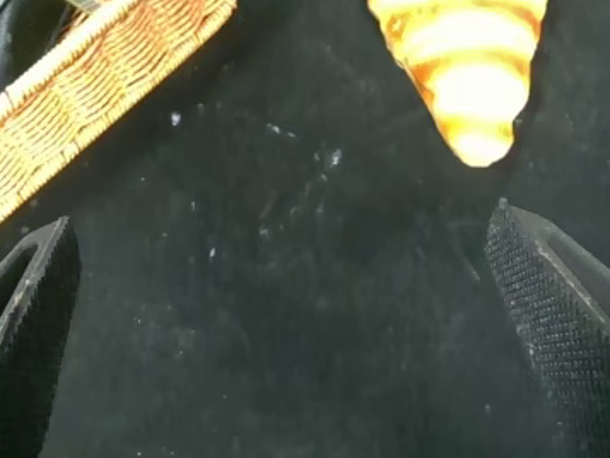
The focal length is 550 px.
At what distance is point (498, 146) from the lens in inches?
10.73

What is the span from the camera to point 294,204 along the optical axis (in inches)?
11.24

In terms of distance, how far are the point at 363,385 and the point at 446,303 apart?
55 mm

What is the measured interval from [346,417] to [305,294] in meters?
0.060

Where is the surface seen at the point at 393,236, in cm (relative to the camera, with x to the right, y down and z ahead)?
(4.3, 0.4, 27.9)

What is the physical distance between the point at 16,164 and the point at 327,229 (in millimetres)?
161

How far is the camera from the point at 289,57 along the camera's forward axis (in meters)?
0.311

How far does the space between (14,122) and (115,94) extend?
59 millimetres

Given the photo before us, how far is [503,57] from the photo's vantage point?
0.267 metres

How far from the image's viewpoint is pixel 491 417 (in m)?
0.252

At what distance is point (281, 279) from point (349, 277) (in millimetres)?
33

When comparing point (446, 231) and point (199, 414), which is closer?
point (199, 414)

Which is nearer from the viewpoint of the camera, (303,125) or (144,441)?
(144,441)

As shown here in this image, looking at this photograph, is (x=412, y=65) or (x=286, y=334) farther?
(x=412, y=65)

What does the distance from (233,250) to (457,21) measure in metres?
0.151

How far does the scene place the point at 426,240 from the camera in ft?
0.911

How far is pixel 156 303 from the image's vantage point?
0.272 metres

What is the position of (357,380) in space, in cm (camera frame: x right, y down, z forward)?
(2.4, 7.0, 25.8)

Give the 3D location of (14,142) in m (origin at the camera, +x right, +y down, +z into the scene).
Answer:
(-0.141, -0.042, 0.254)

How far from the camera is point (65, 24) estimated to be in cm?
31.1

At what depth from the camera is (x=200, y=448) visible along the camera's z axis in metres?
0.250
